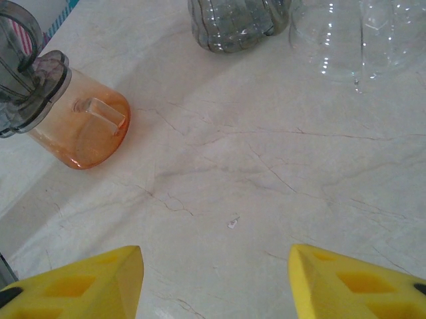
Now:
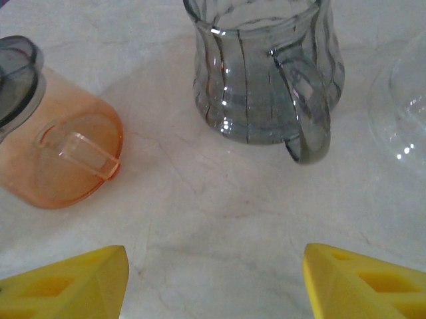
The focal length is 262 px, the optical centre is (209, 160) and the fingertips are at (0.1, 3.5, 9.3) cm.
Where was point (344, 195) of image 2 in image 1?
[284, 107]
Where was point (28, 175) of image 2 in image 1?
[69, 140]
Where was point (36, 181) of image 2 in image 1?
[74, 145]
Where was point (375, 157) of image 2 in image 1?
[303, 76]
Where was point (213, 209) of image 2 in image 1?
[196, 141]
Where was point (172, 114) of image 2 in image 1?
[163, 90]
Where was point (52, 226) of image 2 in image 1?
[90, 182]
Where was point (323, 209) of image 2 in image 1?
[270, 120]
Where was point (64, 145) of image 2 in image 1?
[89, 105]
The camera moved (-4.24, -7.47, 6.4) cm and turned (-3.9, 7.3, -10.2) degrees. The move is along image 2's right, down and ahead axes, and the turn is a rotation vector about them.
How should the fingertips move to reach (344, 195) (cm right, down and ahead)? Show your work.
Match in image 1: (284, 107)
Lens distortion: small
Corrected for the turn = (284, 107) rotated by (3.9, -7.3, 10.2) degrees = (259, 101)
Disparity in y = 101 - 195 = -94 px
Pixels from centre = 101 - 160 = -59 px
Depth = (focal length · move down - pixels from centre · move ahead) / disparity = (262 · (-7.47) - (-59) · 6.4) / (-94) = (-1957.14 - (-377.6)) / (-94) = -1579.54 / (-94) = 16.8 cm
Right of the camera = (x - centre x) · depth / focal length = (344 - 209) · 16.8 / 262 = 8.7 cm
Down from the camera = (y - centre y) · depth / focal length = (195 - 160) · 16.8 / 262 = 2.2 cm
From the fingertips = (right, down, depth) - fingertips = (8.7, 2.2, 16.8) - (0.1, 3.5, 9.3) = (8.6, -1.3, 7.5) cm
Would the fingertips close on that exact spot? no
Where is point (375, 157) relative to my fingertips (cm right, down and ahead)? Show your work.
Match in image 1: (303, 76)
Lens distortion: small
Corrected for the turn = (303, 76) rotated by (3.9, -7.3, 10.2) degrees = (283, 75)
Disparity in x = 283 - 375 = -92 px
Pixels from centre = 283 - 209 = 74 px
Depth = (focal length · move right - pixels from centre · move ahead) / disparity = (262 · (-4.24) - 74 · 6.4) / (-92) = (-1110.88 - 473.6) / (-92) = -1584.48 / (-92) = 17.2 cm
Right of the camera = (x - centre x) · depth / focal length = (375 - 209) · 17.2 / 262 = 10.9 cm
Down from the camera = (y - centre y) · depth / focal length = (157 - 160) · 17.2 / 262 = -0.2 cm
From the fingertips = (right, down, depth) - fingertips = (10.9, -0.2, 17.2) - (0.1, 3.5, 9.3) = (10.8, -3.7, 7.9) cm
Would the fingertips close on that exact spot? no
